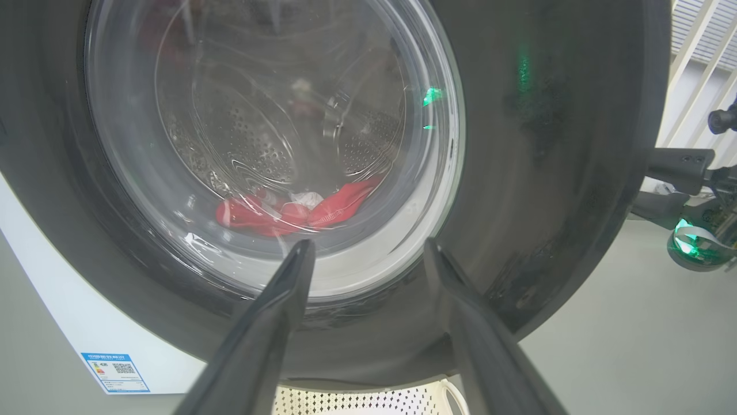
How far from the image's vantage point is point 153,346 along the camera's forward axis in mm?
398

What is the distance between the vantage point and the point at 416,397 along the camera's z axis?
1.550 ft

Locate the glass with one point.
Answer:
[299,211]

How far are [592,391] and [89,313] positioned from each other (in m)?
0.933

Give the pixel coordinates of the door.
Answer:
[368, 245]

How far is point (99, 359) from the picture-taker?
0.399 meters

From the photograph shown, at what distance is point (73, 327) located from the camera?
0.360 m

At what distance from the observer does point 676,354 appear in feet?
2.337

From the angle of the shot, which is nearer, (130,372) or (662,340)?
(130,372)

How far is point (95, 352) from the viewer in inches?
15.32

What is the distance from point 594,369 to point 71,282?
3.283 feet

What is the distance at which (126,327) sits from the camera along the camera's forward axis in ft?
1.220

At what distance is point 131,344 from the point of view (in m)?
0.390

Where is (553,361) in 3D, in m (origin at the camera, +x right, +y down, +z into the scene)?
(0.439, 0.331, 0.659)

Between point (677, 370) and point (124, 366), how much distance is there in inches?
47.42

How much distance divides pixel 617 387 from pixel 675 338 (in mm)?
359

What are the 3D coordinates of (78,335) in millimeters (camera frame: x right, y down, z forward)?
(-409, 156, 368)

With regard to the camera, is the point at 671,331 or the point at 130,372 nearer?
the point at 130,372
